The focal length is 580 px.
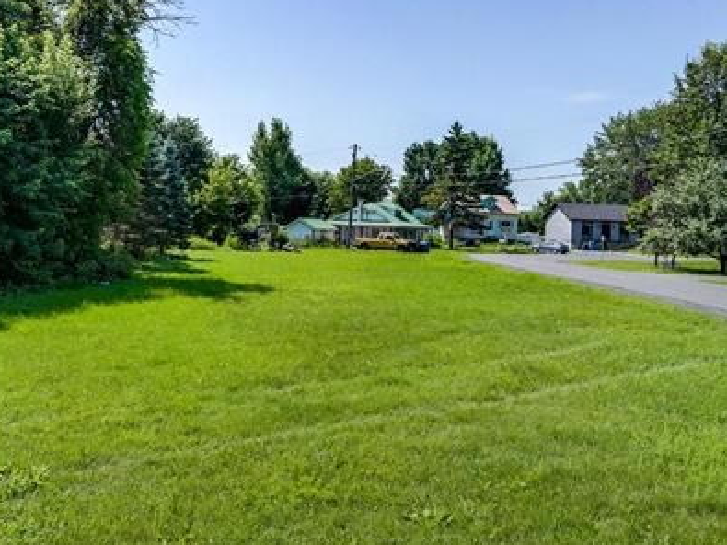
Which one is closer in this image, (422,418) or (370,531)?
(370,531)

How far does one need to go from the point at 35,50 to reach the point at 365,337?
41.5 feet

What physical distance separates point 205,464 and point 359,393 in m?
2.37

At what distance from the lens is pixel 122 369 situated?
21.8 ft

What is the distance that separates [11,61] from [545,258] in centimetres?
3038

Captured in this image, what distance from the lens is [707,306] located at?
1488cm

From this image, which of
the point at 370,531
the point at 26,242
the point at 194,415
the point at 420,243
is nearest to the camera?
the point at 370,531

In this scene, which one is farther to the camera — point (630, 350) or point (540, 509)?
point (630, 350)

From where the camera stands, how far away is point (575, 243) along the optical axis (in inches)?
2373

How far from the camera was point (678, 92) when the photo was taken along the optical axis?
4080 cm

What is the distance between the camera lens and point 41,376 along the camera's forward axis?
613cm

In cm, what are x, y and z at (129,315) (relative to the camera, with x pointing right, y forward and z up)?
(-421, 1017, -77)

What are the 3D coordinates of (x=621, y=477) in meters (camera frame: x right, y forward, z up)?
(1.80, 4.51, -1.43)

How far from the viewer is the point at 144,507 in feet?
11.7

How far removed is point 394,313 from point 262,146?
53.5 m

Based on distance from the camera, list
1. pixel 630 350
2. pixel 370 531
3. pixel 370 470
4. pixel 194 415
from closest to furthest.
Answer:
1. pixel 370 531
2. pixel 370 470
3. pixel 194 415
4. pixel 630 350

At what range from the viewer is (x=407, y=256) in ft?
115

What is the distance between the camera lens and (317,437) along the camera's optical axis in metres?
4.96

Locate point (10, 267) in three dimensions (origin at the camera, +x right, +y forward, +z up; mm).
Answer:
(-8442, 13123, 102)

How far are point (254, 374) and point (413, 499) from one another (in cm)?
319

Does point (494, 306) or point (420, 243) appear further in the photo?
point (420, 243)

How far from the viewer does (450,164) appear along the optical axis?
198 feet

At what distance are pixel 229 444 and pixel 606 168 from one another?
77.7m
